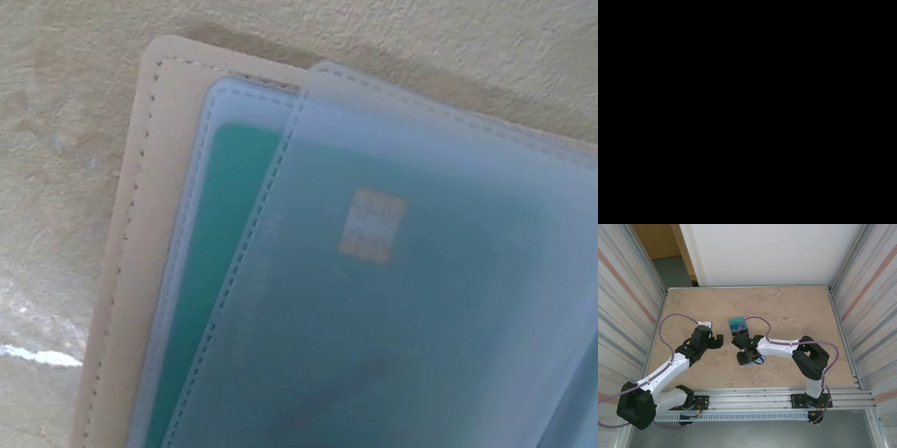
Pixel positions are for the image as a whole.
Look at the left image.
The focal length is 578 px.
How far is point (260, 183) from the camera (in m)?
0.093
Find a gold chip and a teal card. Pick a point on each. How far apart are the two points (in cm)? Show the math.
Gold chip: at (376, 222), depth ≈ 9.1 cm
Teal card: at (211, 302), depth ≈ 9.9 cm
Gap across the image ≈ 3.0 cm
Depth gap = 9.9 − 9.1 = 0.8 cm
Distance = √(gap across the image² + depth gap²) = √(3.0² + 0.8²) = 3.1 cm
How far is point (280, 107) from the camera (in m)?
0.092
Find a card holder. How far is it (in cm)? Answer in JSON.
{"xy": [135, 273], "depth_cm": 10.8}
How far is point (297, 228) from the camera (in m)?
0.094
